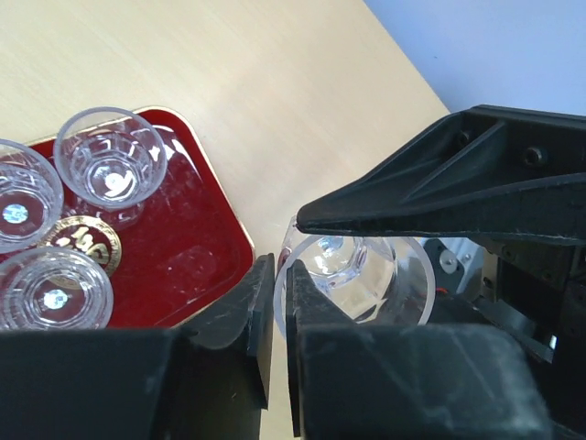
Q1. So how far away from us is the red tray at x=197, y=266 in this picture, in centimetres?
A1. That's 30.5 centimetres.

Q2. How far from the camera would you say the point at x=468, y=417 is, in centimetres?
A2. Estimated at 2.9 centimetres.

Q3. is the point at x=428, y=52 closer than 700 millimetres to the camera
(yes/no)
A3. yes

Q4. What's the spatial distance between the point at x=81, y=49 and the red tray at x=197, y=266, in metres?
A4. Best guess: 0.199 metres.

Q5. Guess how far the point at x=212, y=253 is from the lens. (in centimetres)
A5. I'd say 31.2 centimetres.

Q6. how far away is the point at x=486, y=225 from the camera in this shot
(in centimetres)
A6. 10.2 centimetres.

